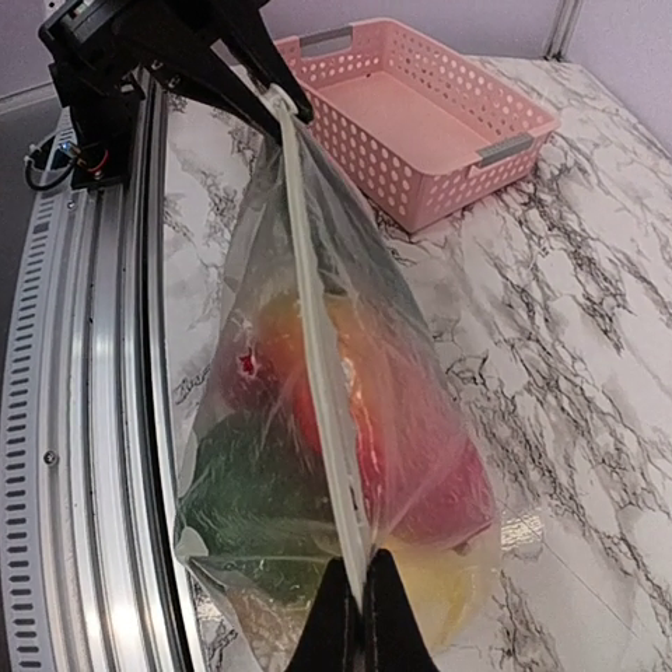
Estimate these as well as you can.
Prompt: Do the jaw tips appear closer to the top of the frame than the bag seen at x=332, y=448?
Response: No.

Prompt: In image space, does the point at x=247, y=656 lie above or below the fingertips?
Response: Below.

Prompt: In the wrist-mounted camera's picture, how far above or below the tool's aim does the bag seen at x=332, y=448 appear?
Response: Up 25 millimetres.

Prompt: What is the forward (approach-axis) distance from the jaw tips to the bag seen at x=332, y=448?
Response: Roughly 14 millimetres.

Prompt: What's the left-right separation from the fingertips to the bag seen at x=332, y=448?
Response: Left 3 millimetres.

